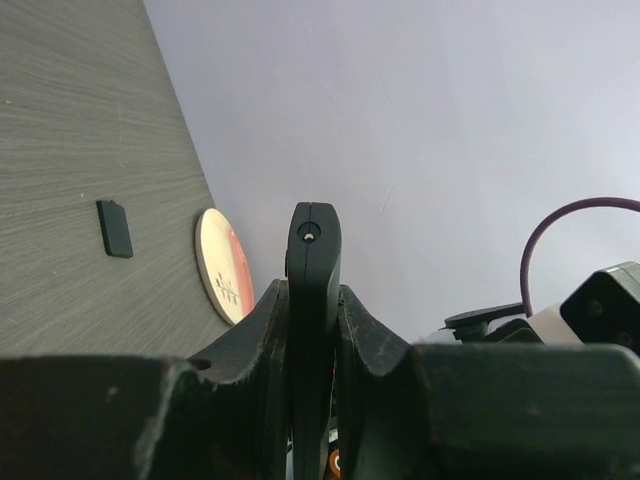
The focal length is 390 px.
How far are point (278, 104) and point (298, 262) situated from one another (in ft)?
2.294

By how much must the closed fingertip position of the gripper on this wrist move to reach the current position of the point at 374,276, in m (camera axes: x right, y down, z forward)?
(0.113, 0.052, 0.655)

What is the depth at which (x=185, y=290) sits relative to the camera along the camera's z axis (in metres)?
0.515

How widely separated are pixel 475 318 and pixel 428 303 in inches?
11.38

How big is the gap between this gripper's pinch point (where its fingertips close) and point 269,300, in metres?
0.034

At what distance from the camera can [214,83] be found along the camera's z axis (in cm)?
73.2

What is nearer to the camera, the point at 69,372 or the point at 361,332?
the point at 69,372

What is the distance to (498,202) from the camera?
0.773 m

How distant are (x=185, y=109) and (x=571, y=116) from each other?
28.81 inches

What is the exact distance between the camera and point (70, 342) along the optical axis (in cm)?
29.8

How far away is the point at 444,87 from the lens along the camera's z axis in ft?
2.399

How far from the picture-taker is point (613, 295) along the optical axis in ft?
0.615

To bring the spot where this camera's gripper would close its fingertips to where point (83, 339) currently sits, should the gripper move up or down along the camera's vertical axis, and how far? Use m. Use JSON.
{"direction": "down", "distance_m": 0.060}

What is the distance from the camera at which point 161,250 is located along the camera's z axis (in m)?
0.482

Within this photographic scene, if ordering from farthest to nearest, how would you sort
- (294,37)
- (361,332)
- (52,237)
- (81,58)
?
(294,37) → (81,58) → (52,237) → (361,332)

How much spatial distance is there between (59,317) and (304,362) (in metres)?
0.277

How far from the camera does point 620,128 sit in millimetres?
740

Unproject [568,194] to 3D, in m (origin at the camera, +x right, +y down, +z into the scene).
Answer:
(0.489, -0.094, 0.768)

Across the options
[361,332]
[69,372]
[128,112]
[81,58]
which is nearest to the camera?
[69,372]

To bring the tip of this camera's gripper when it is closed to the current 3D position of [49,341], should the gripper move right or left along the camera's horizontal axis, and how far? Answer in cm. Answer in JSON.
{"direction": "left", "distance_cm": 19.2}

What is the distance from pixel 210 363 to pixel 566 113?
0.866 m

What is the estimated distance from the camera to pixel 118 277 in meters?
0.381

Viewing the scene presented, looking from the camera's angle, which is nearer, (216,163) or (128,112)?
(128,112)

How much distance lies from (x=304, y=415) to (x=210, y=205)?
65.5 centimetres

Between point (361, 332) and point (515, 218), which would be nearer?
point (361, 332)

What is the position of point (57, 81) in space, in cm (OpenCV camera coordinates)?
(-25.5, -15.6, 37.6)

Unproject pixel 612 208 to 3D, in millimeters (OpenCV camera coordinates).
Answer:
(580, -67, 773)
